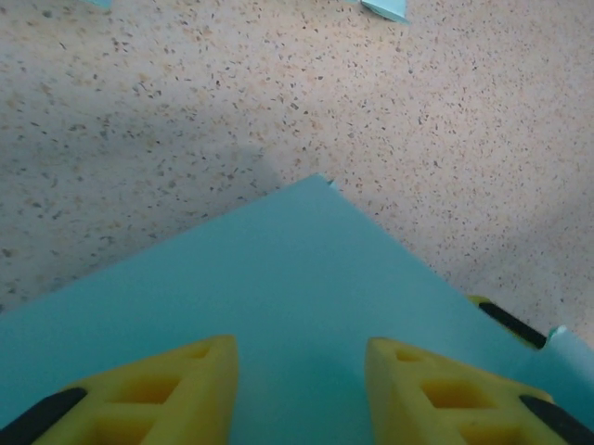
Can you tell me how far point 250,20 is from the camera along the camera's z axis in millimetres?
202

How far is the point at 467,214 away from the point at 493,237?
0.104 feet

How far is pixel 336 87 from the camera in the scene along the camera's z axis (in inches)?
8.77

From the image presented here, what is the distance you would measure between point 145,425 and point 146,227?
118 mm

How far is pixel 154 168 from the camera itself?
0.168 meters

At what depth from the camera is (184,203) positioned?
172 millimetres

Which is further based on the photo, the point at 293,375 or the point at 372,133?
the point at 372,133

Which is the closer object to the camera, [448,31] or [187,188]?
[187,188]

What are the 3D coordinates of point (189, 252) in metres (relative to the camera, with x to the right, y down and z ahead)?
(-0.038, 0.011, 0.126)

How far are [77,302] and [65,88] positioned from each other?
0.330 feet

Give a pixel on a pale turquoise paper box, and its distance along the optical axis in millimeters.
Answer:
(278, 306), 116 millimeters

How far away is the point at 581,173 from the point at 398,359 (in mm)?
370

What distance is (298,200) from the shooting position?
15.0cm

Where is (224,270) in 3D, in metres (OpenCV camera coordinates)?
(-0.025, 0.016, 0.123)

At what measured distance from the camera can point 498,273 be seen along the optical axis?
0.878 feet

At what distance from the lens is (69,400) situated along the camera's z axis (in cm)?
6.0

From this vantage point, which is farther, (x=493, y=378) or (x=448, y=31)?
(x=448, y=31)

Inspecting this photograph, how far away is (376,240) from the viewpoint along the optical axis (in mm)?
141
